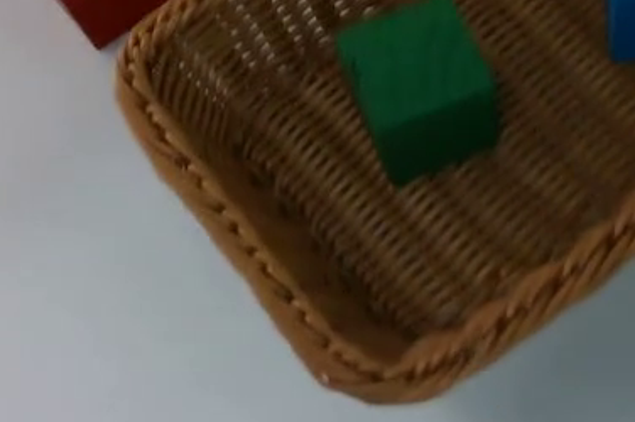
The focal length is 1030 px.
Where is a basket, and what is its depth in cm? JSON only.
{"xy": [397, 289], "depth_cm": 41.2}
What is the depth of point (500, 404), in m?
0.403
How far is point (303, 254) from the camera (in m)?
0.400
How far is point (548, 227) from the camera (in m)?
0.418
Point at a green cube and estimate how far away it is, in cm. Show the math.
Location: (421, 78)
Opposite edges: (394, 10), (454, 163)
Span in the image = sqrt((454 - 394)^2 + (163 - 10)^2) = 164 px
Real span ≈ 6.7 cm
Depth = focal length * real span / span in the image = 1030 * 6.7 / 164 = 42.1 cm
